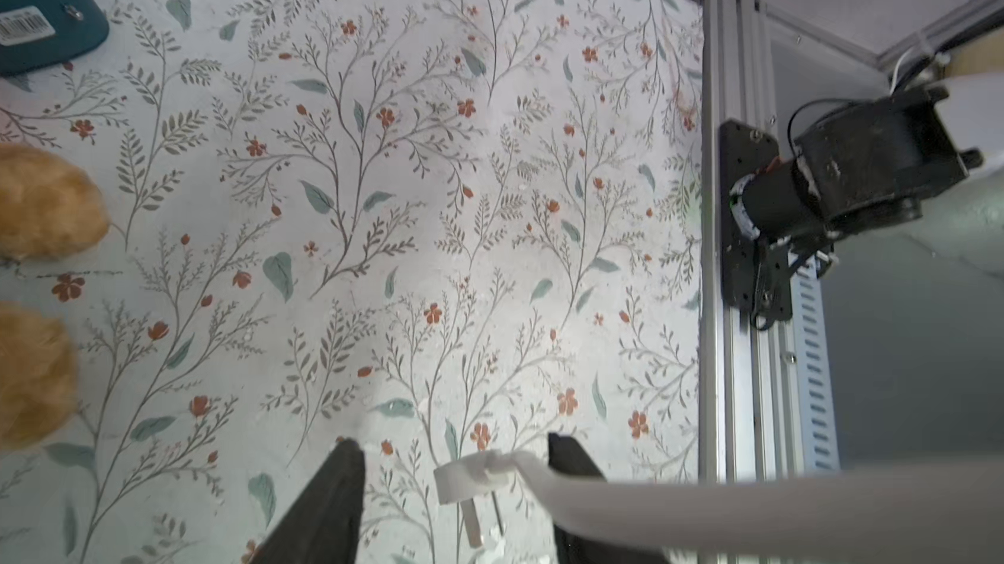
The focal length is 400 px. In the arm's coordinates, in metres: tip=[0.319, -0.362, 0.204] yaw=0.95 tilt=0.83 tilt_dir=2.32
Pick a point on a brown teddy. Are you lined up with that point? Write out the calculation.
Brown teddy: pixel (15, 203)
Where the gripper would land if lowered vertically: (406, 409)
Offset right in the picture ≈ -0.219 m
Offset up in the picture ≈ 0.102 m
Picture right, in the arm's axes = (cos(yaw), sin(yaw)) = (cos(0.95), sin(0.95)) = (0.582, 0.813)
Picture up, in the arm's axes = (-sin(yaw), cos(yaw)) = (-0.813, 0.582)
Move = offset right × picture right + offset up × picture up = -0.219 × (0.582, 0.813) + 0.102 × (-0.813, 0.582) = (-0.210, -0.119) m
Target = tip + move = (0.319, -0.362) + (-0.210, -0.119) = (0.109, -0.481) m
Distance to move = √((-0.210)² + (-0.119)²) = 0.241 m
Lined up (within 0.02 m)? 0.241 ≥ 0.02, so no
